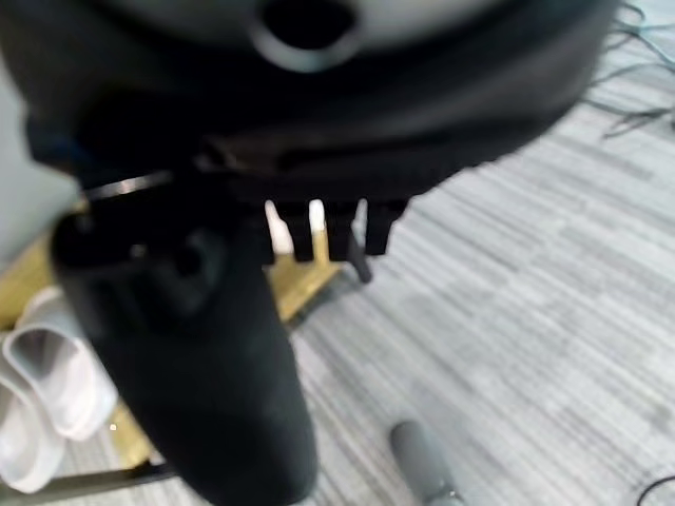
**Question:** Tell me how far into the scene the spot at <138, 244> sits, measured from the camera. I need it in cm.
**Answer:** 6.3 cm from the camera.

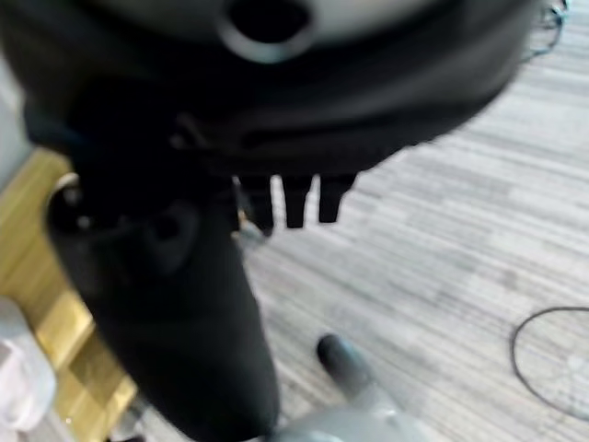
**Question:** Tell me how far into the scene the spot at <459, 305> sits, measured from the camera. I need it in cm.
**Answer:** 50.5 cm from the camera.

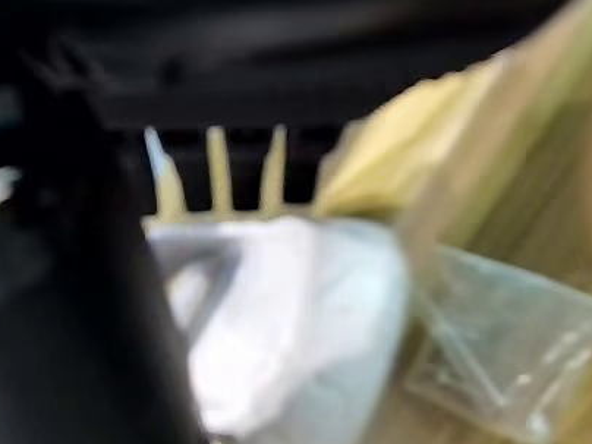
**Question:** Tell me how far into the scene the spot at <53, 336> sits, measured from the camera. I need it in cm.
**Answer:** 5.8 cm from the camera.

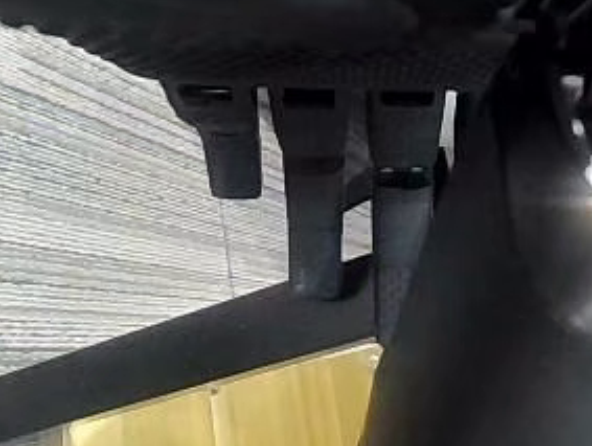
**Question:** Tell me how far into the scene the spot at <15, 237> sits, measured from the camera. I need it in cm.
**Answer:** 68.8 cm from the camera.

